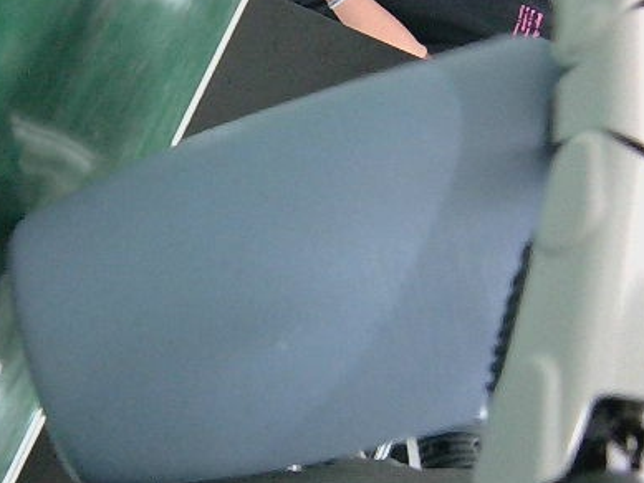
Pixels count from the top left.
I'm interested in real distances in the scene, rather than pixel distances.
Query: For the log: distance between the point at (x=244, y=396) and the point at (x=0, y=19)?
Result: Estimated: 5.4 cm.
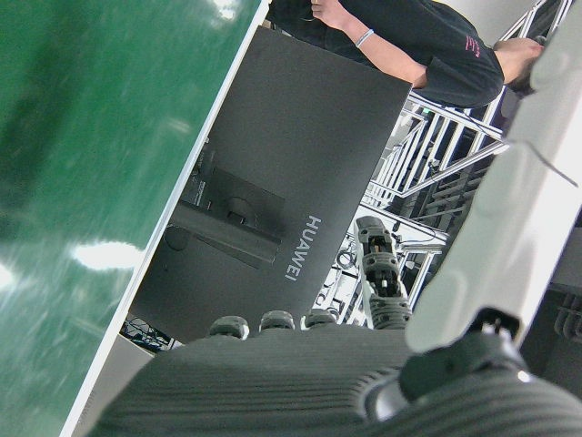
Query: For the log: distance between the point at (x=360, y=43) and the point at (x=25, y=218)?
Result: Estimated: 134.4 cm.
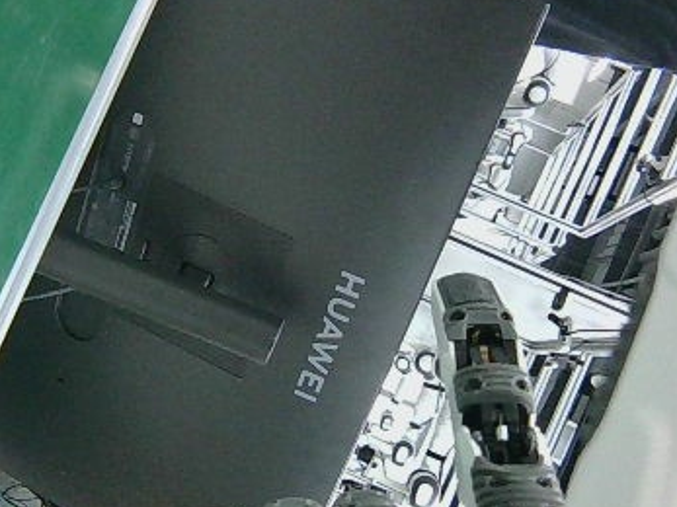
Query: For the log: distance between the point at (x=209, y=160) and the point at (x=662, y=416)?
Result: Estimated: 60.7 cm.
